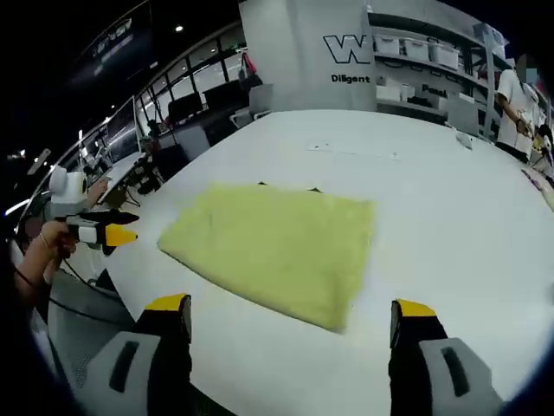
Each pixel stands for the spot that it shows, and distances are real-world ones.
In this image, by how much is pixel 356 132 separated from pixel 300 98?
0.66 meters

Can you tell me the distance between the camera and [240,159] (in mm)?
538

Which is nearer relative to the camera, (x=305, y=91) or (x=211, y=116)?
(x=305, y=91)

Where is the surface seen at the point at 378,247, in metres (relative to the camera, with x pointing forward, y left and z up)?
(0.233, -0.130, -0.043)

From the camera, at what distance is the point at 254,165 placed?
48.2cm

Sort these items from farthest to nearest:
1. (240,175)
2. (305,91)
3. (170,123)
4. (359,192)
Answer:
(170,123)
(305,91)
(240,175)
(359,192)

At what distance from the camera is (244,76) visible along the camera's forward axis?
1956 millimetres

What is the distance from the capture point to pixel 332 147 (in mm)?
490

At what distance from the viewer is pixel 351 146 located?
0.48 meters

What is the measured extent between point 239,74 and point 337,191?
2667mm

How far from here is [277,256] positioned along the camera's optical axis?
9.91 inches

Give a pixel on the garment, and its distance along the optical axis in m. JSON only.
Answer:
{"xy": [278, 248], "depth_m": 0.263}

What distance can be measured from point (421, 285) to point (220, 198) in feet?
1.32

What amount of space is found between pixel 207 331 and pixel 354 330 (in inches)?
6.97

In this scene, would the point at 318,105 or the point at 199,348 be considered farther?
the point at 318,105

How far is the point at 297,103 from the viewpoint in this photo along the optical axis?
1038 mm

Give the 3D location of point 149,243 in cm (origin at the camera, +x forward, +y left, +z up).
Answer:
(32.2, 30.8, -6.1)

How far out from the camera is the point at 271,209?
0.33 m
